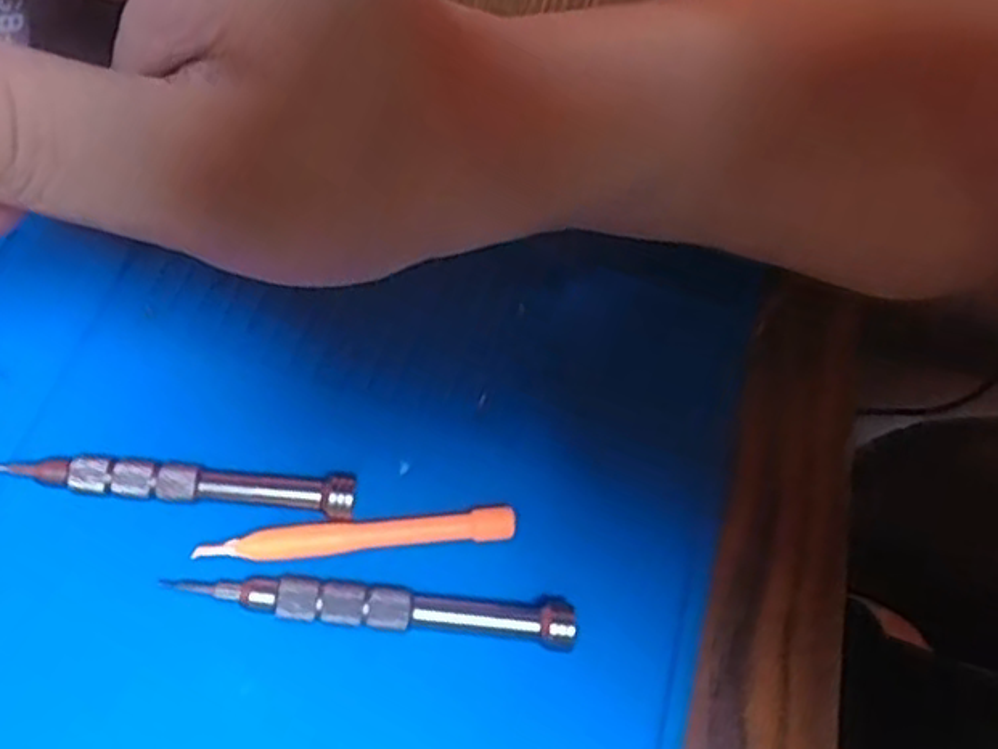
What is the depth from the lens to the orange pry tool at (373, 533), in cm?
23.8
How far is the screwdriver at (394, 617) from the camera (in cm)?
22.9
